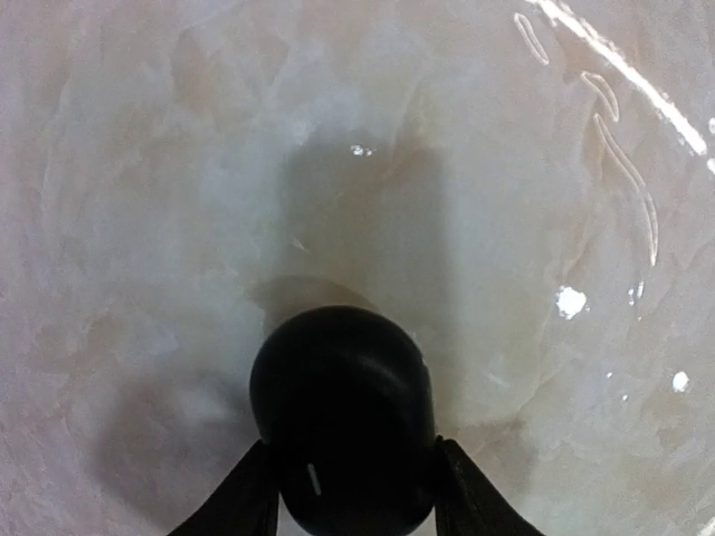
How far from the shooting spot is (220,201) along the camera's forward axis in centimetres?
8.6

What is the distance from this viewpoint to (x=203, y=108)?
82 mm

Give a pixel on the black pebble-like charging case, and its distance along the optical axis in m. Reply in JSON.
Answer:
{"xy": [341, 391], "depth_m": 0.075}

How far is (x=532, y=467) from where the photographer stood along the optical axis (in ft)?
0.324

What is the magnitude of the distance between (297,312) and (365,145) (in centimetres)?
4.2

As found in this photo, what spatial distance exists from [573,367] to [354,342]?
0.065 m

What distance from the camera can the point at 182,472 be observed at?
4.02 inches

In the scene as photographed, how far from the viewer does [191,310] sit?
0.299 feet

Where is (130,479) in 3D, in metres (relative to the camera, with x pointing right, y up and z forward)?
(-0.080, -0.078, 0.104)

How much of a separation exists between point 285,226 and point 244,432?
0.060 m

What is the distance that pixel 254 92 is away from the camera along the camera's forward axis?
8.1 cm

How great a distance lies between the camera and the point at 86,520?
4.44 inches

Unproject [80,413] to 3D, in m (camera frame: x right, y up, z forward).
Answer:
(-0.094, -0.052, 0.100)

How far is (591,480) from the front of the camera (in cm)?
10.0
